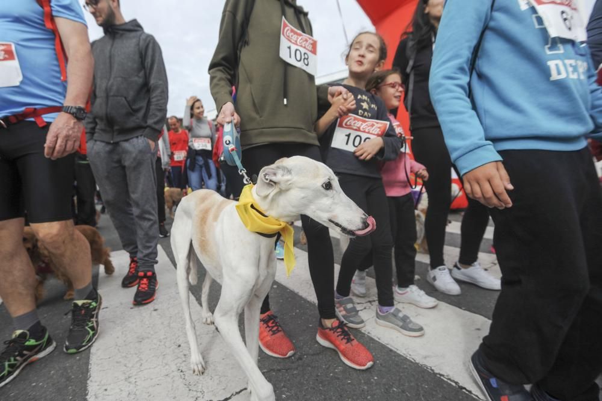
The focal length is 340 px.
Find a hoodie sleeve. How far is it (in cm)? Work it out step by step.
Position in the image: (155, 85)
Edges: (150, 35), (156, 139)
Span in the image = √((156 - 150)² + (139 - 35)²) = 104 px
Physical span ≈ 54.4 cm
Depth = focal length · physical span / span in the image = 340 · 54.4 / 104 = 177.8 cm
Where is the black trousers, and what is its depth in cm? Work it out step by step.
Position in the image: (309, 225)
Edges: (273, 143), (335, 317)
Span in the image = √((335 - 273)² + (317 - 143)²) = 185 px
Physical span ≈ 66.4 cm
Depth = focal length · physical span / span in the image = 340 · 66.4 / 185 = 122.0 cm
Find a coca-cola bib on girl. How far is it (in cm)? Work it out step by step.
Position in the image: (356, 131)
Edges: (332, 138), (388, 123)
Span in the image = √((388 - 332)² + (138 - 123)²) = 58 px
Physical span ≈ 23.9 cm
Depth = focal length · physical span / span in the image = 340 · 23.9 / 58 = 140.1 cm
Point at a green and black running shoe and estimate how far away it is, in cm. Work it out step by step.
Position in the image: (83, 325)
Edges: (73, 353), (97, 294)
Span in the image = √((97 - 73)² + (353 - 294)²) = 64 px
Physical span ≈ 24.8 cm
Depth = focal length · physical span / span in the image = 340 · 24.8 / 64 = 131.8 cm
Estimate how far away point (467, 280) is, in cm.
171.9
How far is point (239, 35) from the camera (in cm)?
123.0
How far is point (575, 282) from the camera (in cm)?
83.2
